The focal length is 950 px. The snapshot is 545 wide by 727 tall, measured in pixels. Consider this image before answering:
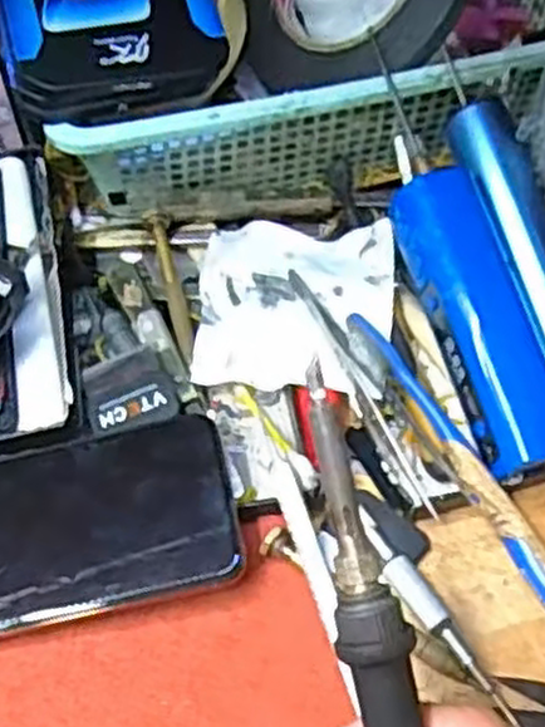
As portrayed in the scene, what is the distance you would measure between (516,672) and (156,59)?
0.304m

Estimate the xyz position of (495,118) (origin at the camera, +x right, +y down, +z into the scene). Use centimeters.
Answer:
(9.5, -10.4, 43.3)

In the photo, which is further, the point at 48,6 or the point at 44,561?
the point at 48,6

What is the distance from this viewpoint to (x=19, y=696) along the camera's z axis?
350mm

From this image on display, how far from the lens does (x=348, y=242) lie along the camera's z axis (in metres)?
0.459

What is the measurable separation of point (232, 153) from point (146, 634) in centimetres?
23.6

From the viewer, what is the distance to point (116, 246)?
0.476m

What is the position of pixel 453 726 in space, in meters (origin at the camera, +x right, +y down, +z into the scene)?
(0.053, 0.105, 0.267)

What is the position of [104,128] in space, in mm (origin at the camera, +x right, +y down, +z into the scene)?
(-78, -107, 450)

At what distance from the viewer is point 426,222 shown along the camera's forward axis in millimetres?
406

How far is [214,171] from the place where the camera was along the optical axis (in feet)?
1.572

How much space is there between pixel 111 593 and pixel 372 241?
20.4 cm

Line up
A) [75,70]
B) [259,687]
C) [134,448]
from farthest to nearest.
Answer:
1. [75,70]
2. [134,448]
3. [259,687]

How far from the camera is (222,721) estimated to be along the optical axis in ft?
1.115

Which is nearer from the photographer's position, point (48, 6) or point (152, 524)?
point (152, 524)

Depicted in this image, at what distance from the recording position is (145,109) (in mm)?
448

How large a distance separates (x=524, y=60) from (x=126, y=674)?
1.045 ft

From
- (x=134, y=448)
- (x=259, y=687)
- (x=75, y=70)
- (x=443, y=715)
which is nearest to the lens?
(x=443, y=715)

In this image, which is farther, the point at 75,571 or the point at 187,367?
the point at 187,367

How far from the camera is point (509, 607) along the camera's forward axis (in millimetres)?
372

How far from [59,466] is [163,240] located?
133 millimetres

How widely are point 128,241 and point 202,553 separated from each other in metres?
0.181

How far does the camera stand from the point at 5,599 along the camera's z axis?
0.361 m
